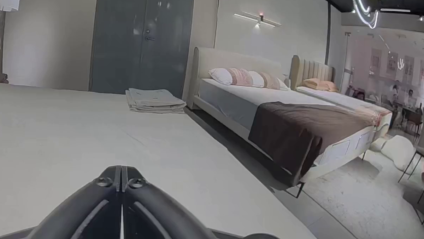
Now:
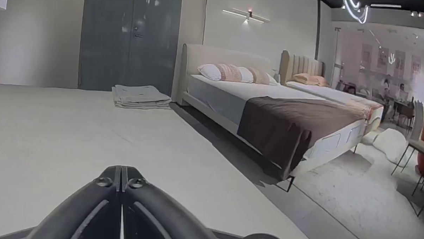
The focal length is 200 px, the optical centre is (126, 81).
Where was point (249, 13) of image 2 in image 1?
[261, 17]
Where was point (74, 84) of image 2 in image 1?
[85, 86]
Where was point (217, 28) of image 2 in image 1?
[228, 31]
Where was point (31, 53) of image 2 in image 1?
[42, 55]
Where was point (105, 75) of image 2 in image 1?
[116, 78]
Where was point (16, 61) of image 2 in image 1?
[27, 62]
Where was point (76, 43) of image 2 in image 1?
[87, 45]
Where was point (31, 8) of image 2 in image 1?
[43, 9]
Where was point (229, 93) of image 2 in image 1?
[240, 98]
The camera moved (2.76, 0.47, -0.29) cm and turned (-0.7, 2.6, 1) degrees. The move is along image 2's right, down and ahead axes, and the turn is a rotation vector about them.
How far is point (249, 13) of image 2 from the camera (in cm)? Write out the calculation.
Same point in image 1: (261, 17)
Lens distortion: too large to triangulate
Estimated depth ~ 304.6 cm
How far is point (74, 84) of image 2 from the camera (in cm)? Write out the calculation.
Same point in image 1: (85, 86)
Lens distortion: small
Without the rotation = (85, 86) rotated by (0.7, -2.6, -1) degrees = (76, 84)
Parallax in x = 76 - 74 = 2 px, too small to triangulate
Estimated depth ~ 285.8 cm
